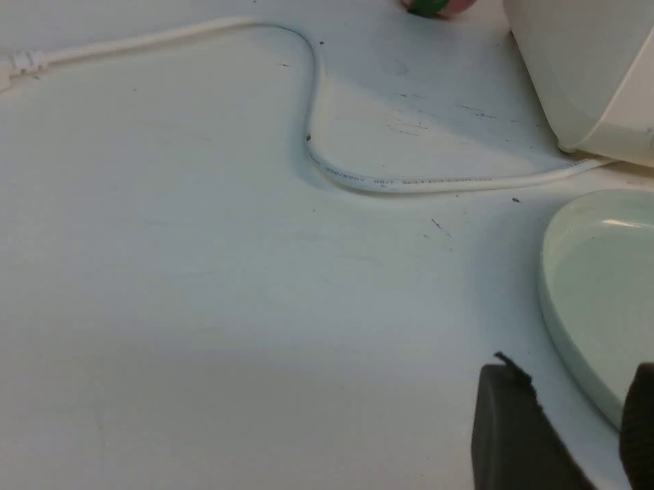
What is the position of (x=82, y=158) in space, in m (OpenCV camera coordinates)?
(-0.107, -0.038, 0.273)

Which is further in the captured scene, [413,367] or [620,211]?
[620,211]

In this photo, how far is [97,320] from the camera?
8.52 inches

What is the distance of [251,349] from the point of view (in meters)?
0.226

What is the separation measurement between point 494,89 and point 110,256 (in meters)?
0.302

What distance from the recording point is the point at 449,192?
33.1 centimetres

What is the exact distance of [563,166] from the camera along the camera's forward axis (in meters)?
0.378

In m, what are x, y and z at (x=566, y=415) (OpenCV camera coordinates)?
(0.094, 0.067, 0.241)

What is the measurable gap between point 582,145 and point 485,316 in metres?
0.156

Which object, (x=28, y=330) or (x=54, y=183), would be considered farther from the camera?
(x=54, y=183)

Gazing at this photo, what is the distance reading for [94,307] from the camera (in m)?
0.220

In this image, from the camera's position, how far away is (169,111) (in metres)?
0.316

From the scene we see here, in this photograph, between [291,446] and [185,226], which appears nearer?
[291,446]

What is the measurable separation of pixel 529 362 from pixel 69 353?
0.178 meters

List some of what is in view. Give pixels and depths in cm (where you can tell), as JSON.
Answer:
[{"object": "cord", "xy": [313, 101]}, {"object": "plate", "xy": [554, 300], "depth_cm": 27.8}, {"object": "toaster", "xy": [613, 68], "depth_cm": 34.4}, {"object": "table", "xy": [170, 272], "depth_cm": 24.1}]

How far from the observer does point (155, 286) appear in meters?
0.234

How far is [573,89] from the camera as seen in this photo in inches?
14.82

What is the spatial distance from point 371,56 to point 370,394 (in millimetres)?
267
